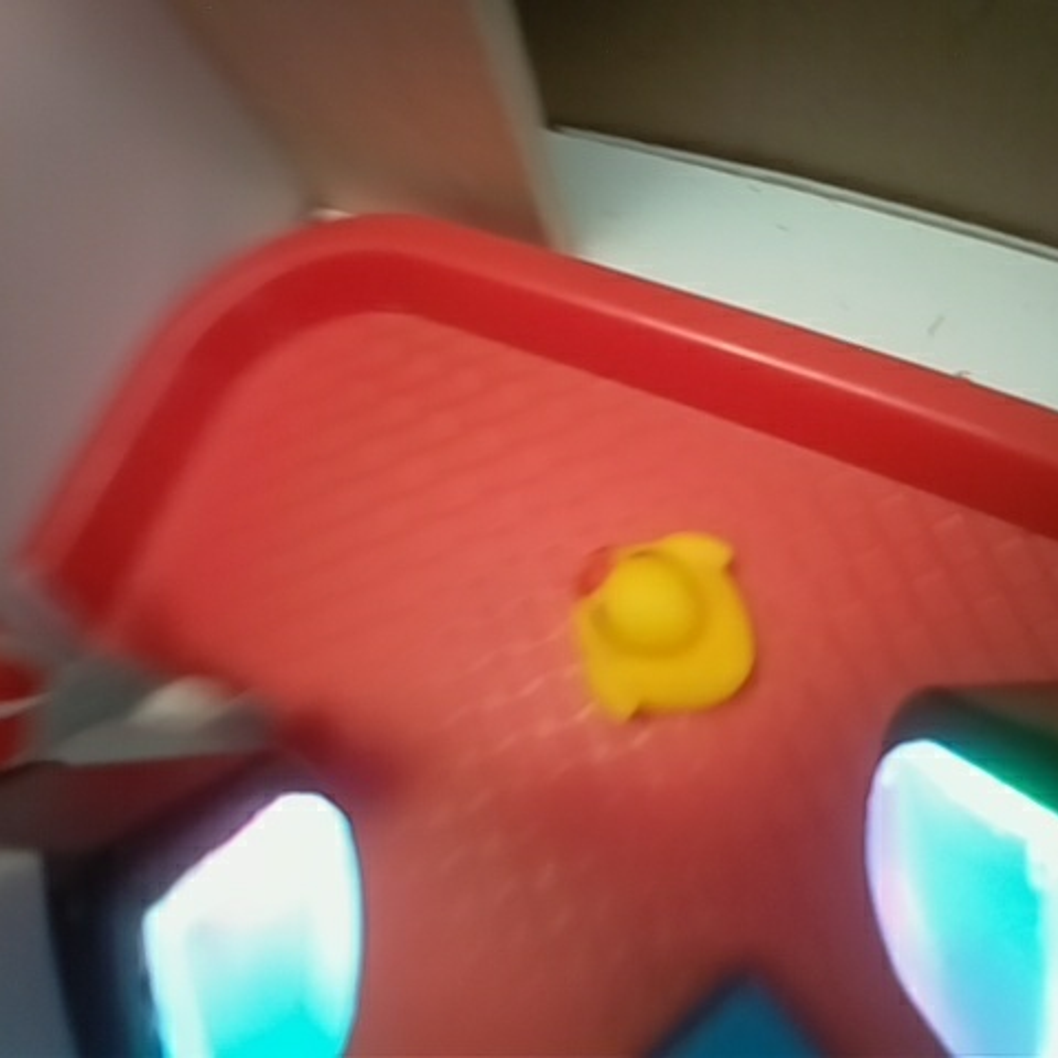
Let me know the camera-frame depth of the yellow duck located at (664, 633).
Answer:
Approximately 0.13 metres.
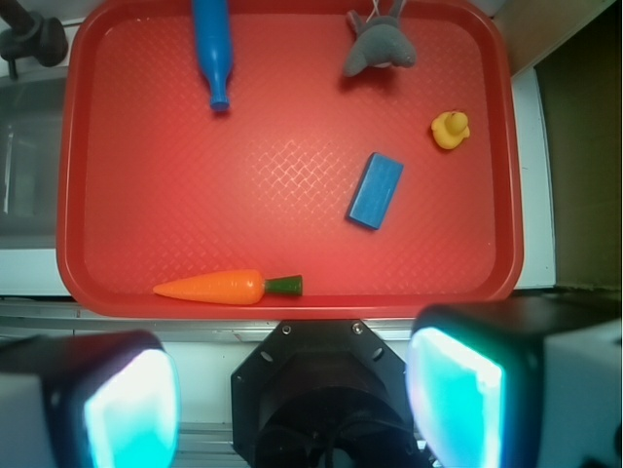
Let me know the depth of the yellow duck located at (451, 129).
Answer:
Approximately 0.28 metres.
